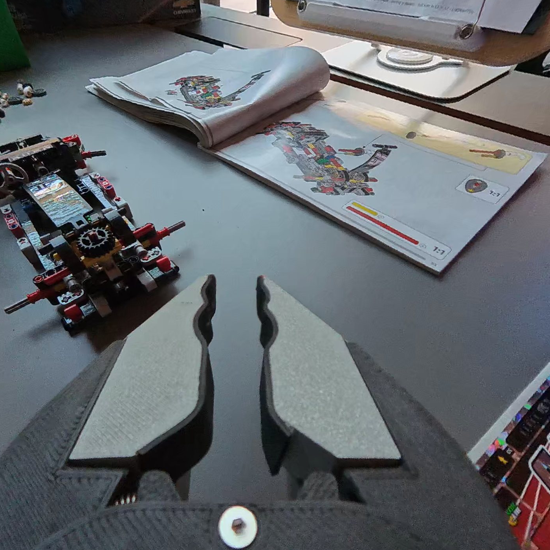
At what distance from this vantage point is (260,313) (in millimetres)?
126

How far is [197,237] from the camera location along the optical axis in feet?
0.85

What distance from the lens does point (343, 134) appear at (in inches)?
14.51

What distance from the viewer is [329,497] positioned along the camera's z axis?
54 mm

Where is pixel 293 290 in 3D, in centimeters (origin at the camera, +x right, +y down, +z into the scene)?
(1.0, 1.3, 22.7)

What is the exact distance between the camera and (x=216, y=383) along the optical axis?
176mm

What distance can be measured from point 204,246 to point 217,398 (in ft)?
0.42

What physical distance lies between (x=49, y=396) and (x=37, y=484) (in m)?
0.15

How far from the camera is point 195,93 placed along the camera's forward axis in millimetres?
411

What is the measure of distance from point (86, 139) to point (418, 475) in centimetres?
44.1

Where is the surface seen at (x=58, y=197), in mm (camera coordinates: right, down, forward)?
(-142, -49, 195)

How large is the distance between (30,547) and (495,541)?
76 mm

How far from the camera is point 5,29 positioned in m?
0.48

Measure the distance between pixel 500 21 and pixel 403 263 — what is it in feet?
0.89

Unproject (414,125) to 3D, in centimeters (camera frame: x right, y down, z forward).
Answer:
(14.4, -15.6, 38.4)

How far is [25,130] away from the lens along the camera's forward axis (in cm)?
37.9

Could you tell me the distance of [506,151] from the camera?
1.127 feet

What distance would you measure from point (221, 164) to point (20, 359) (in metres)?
0.25
